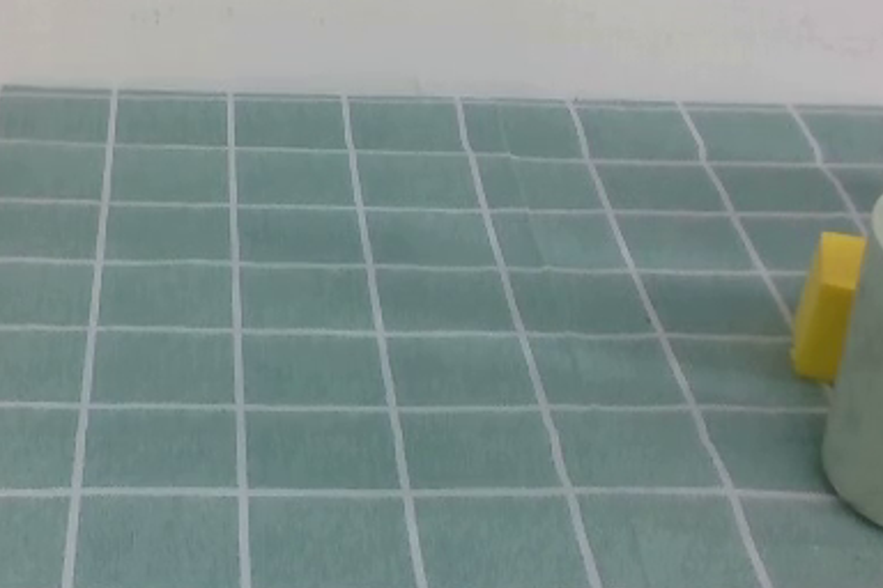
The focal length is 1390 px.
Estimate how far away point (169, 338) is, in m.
0.474
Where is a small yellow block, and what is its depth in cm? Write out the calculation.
Pixel: (822, 320)
Opposite edges: (809, 377), (840, 234)
Size in the image = √((840 - 809)² + (377 - 234)²) = 146 px
Real size ≈ 4.9 cm
Depth = focal length · real size / size in the image = 1390 · 4.9 / 146 = 46.7 cm
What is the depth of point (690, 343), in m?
0.488
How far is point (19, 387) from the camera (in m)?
0.449
